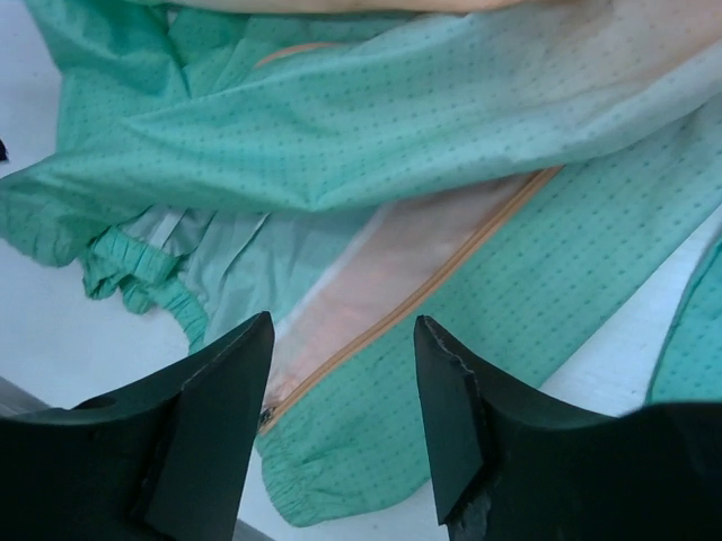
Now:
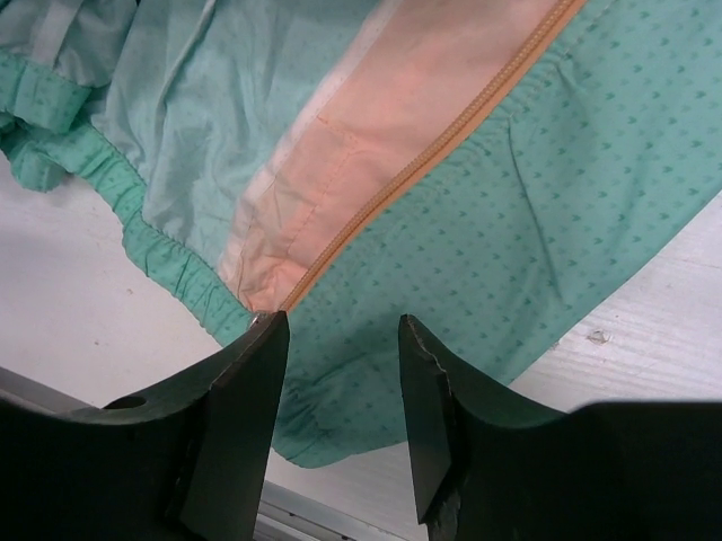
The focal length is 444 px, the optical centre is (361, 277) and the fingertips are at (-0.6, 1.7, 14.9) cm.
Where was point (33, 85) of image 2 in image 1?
[148, 259]
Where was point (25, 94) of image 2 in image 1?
[143, 264]
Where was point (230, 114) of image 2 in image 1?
[266, 284]
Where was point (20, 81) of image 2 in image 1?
[142, 257]
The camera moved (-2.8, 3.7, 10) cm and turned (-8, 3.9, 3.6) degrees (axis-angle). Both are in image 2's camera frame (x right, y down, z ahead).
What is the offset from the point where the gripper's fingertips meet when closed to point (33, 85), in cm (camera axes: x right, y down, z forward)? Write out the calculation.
In image 1: (148, 259)
Lens distortion: small
Corrected for the turn = (148, 259) rotated by (8, -3.9, -3.6) degrees = (103, 210)
Shift in y = 210 - 85 = 125 px
Pixels from centre = 210 - 277 = -67 px
Depth = (focal length × move down - pixels from centre × move ahead) / shift = (444 × 3.7 - (-67) × 10) / 125 = (1642.8 - (-670)) / 125 = 2312.8 / 125 = 18.5 cm
Right of the camera ≈ -13.9 cm
Down from the camera ≈ -8.1 cm
Offset = (right, down, depth) - fingertips = (-13.9, -8.1, 18.5) - (-0.6, 1.7, 14.9) = (-13.3, -9.8, 3.6) cm
Would closing now pinch that exact spot? no
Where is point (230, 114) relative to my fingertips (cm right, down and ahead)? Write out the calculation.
In image 1: (266, 284)
Lens distortion: small
Corrected for the turn = (266, 284) rotated by (8, -3.9, -3.6) degrees = (232, 228)
Shift in y = 228 - 114 = 114 px
Pixels from centre = 228 - 277 = -49 px
Depth = (focal length × move down - pixels from centre × move ahead) / shift = (444 × 3.7 - (-49) × 10) / 114 = (1642.8 - (-490)) / 114 = 2132.8 / 114 = 18.7 cm
Right of the camera = (x - centre x) × depth / focal length = (230 - 361) × 18.7 / 444 = -5.5 cm
Down from the camera = (y - centre y) × depth / focal length = (114 - 277) × 18.7 / 444 = -6.9 cm
Offset = (right, down, depth) - fingertips = (-5.5, -6.9, 18.7) - (-0.6, 1.7, 14.9) = (-4.9, -8.6, 3.8) cm
Would closing now pinch that exact spot? no
